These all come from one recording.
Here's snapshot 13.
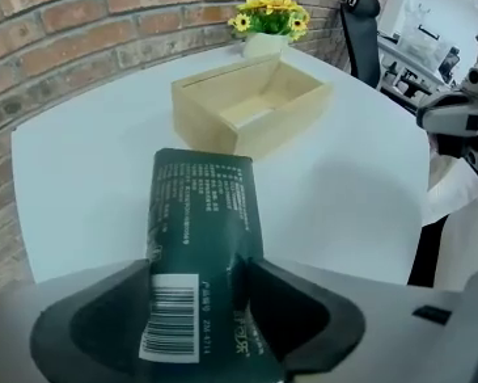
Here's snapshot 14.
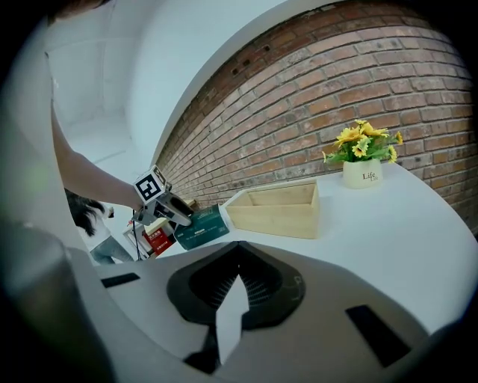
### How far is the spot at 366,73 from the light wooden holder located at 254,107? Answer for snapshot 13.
The distance is about 111.3 cm.

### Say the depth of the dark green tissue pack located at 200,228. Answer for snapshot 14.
That's 31.5 cm.

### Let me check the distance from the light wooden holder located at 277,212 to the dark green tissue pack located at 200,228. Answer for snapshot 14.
It comes to 22.6 cm.

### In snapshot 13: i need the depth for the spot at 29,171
I'd say 19.0 cm.

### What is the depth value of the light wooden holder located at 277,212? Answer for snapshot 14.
21.3 cm from the camera.

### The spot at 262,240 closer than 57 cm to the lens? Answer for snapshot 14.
Yes

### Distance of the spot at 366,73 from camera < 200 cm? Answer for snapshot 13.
Yes

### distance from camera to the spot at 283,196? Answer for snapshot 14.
Roughly 31.1 cm.

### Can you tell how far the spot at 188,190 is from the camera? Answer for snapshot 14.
124.5 cm or so.

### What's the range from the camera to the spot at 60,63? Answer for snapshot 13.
The depth is 22.2 cm.

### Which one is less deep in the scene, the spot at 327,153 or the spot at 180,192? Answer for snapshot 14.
The spot at 327,153 is the nearer one.

